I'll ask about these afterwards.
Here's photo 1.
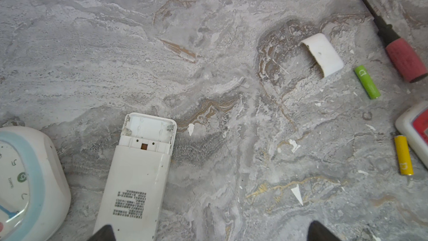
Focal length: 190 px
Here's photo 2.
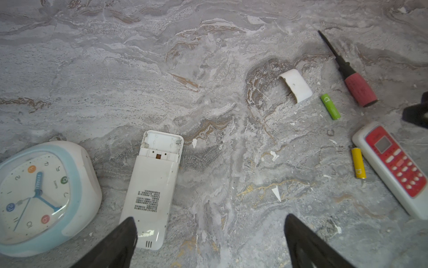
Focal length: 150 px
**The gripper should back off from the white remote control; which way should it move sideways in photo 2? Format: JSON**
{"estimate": "left"}

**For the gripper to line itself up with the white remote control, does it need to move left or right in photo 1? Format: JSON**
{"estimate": "right"}

